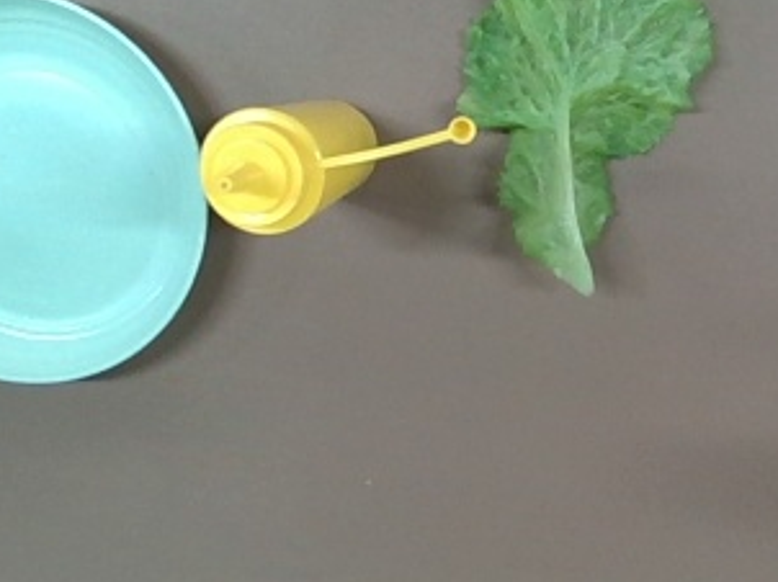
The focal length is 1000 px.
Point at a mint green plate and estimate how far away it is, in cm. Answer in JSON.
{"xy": [16, 215], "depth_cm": 51.6}
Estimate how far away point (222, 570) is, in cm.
56.5
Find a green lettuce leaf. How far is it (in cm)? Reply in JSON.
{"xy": [591, 47], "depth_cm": 47.6}
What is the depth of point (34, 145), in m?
0.51
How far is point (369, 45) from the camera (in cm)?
49.7
